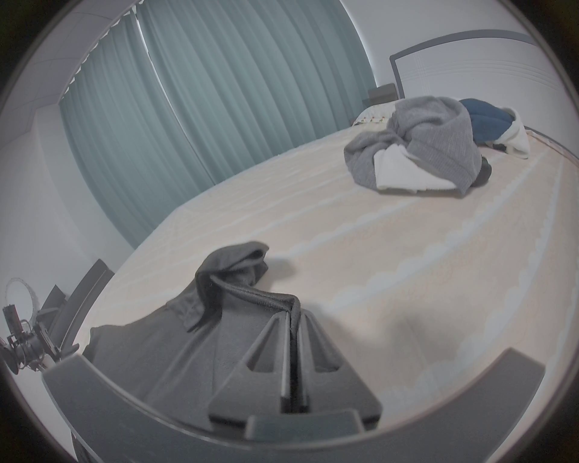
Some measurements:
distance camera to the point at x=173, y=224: 644 mm
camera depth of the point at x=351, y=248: 147 mm
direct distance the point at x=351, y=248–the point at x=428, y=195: 130 mm
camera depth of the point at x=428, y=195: 153 mm
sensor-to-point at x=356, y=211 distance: 188 mm
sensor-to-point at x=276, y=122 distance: 1089 mm
